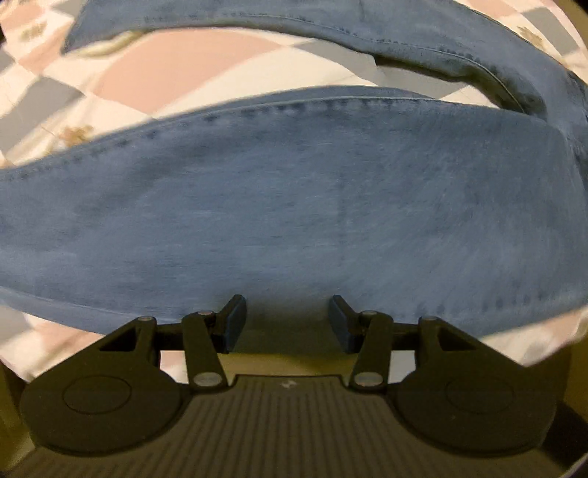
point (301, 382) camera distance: 6.1 centimeters
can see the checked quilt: yes
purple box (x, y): not in frame
